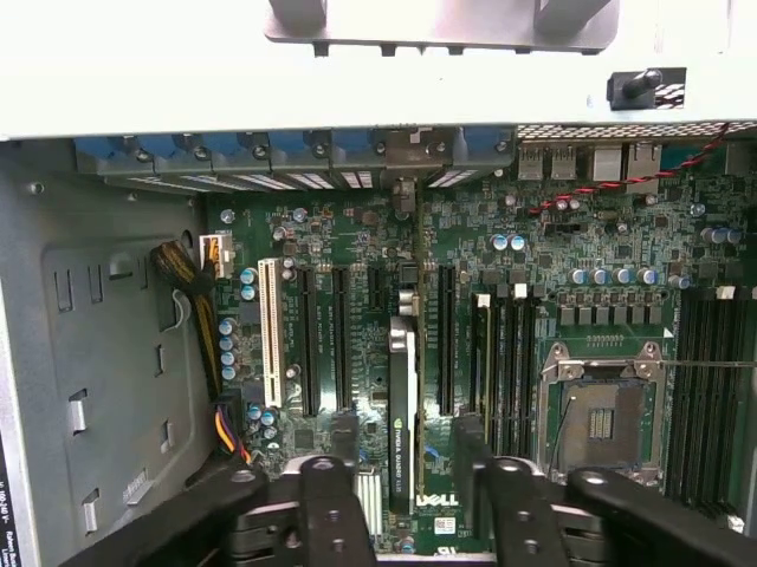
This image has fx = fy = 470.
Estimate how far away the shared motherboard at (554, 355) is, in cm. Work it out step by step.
Real span: about 31.7 cm
Edge pixels: (225, 382), (747, 340)
Apparent span = sqrt((747 - 225)^2 + (382 - 340)^2) = 524 px
Distance = focal length * real span / apparent span = 470 * 31.7 / 524 = 28.4 cm
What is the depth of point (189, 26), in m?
0.270
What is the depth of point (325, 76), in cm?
11.4
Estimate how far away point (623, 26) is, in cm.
27.0
